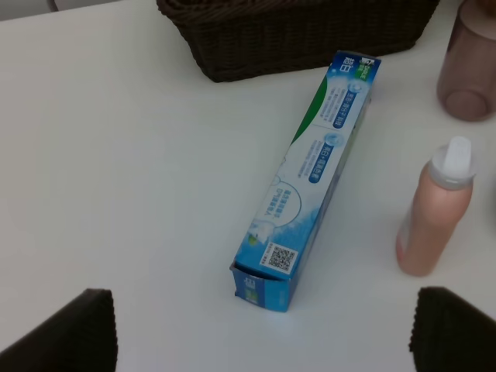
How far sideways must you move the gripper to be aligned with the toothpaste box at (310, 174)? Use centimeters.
4.1 cm right.
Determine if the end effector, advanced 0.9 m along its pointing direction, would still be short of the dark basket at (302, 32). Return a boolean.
False
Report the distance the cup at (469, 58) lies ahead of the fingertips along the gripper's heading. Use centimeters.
Roughly 30.7 cm.
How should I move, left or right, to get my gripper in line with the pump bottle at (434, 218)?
Right.
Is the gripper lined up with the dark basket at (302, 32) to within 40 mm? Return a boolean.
False
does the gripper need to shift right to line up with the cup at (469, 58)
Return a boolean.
True
